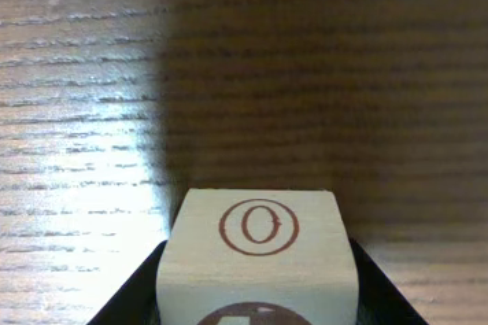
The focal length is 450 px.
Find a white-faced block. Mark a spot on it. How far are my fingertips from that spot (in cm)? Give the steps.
Where the fingertips would meet: at (248, 278), depth ≈ 9.5 cm
White-faced block: at (258, 273), depth ≈ 6.8 cm
Forward = object depth - fingertip depth = 6.8 - 9.5 = -2.7 cm
Right of the fingertips ≈ 0.2 cm
Down from the fingertips ≈ -1.0 cm
Straight-line distance = sqrt(forward^2 + right^2 + down^2) = sqrt((-2.7)^2 + 0.2^2 + (-1.0)^2) = 2.9 cm
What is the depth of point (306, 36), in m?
0.082
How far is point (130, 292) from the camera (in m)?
0.071
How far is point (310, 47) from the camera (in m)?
0.083
